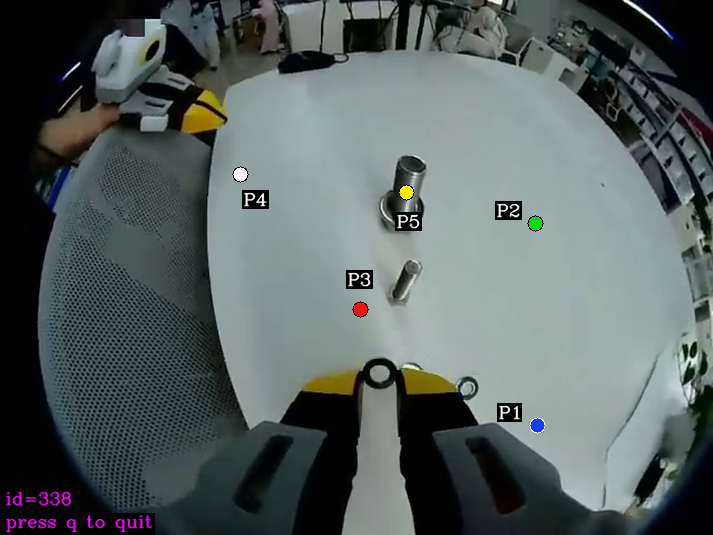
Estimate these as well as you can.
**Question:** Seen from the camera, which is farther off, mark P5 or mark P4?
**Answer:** mark P4

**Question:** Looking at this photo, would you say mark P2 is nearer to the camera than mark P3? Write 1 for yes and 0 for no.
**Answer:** 0

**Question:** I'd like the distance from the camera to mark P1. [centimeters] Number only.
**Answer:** 13.8

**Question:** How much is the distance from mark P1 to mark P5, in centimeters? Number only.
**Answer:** 23.9

